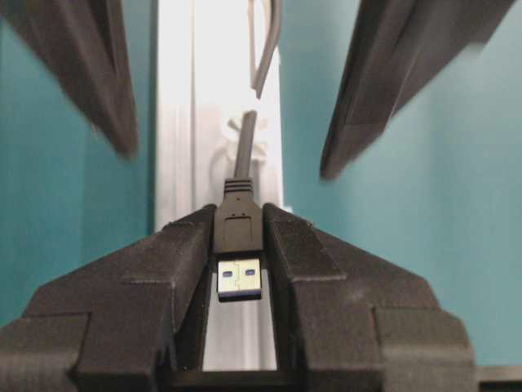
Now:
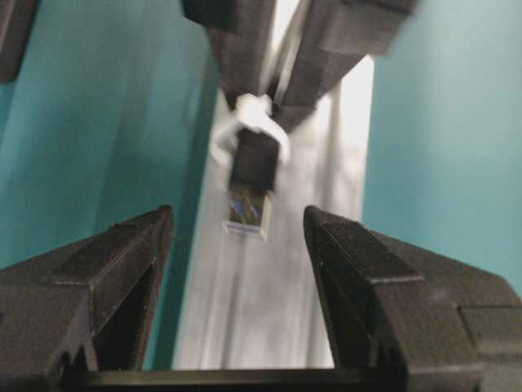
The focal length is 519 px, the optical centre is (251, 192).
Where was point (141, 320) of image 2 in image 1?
on the gripper
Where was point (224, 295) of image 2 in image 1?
out of view
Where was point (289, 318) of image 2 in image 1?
out of view
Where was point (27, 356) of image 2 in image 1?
on the gripper
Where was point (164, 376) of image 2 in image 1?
on the gripper
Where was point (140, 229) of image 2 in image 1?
on the gripper
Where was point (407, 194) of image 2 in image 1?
out of view
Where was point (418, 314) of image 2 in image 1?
on the gripper
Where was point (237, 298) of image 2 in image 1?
out of view
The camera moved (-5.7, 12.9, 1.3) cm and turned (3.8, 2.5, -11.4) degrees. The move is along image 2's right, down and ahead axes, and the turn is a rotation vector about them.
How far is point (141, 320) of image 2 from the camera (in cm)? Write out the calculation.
Same point in image 1: it moves with the camera, so can't triangulate
Depth ≈ 13.3 cm
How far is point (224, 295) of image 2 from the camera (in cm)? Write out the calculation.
Same point in image 1: out of view, so can't triangulate
Depth ≈ 19.1 cm
